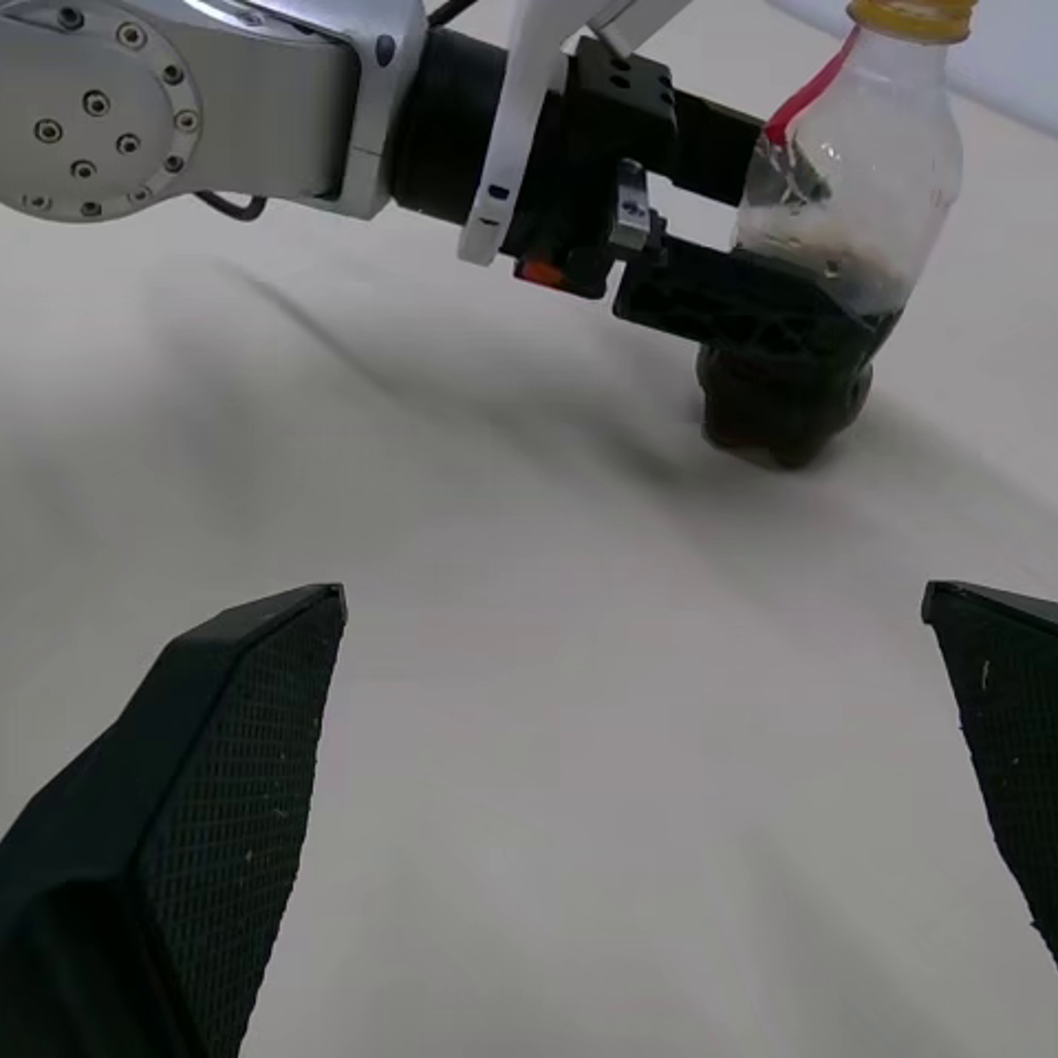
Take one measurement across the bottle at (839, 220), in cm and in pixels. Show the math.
Physical size ~ 5.9 cm
Endpoints: (747, 179), (926, 259)
Apparent size = sqrt((926 - 747)**2 + (259 - 179)**2) = 196 px
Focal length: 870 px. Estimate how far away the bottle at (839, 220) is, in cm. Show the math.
Distance from the camera = focal length * physical size / apparent size = 870 * 5.9 / 196 = 26.2 cm
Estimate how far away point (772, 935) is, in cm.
18.7
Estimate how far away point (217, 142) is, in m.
0.229
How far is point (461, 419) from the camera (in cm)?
31.3
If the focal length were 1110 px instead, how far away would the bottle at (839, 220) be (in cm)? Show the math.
Distance from the camera = focal length * physical size / apparent size = 1110 * 5.9 / 196 = 33.4 cm
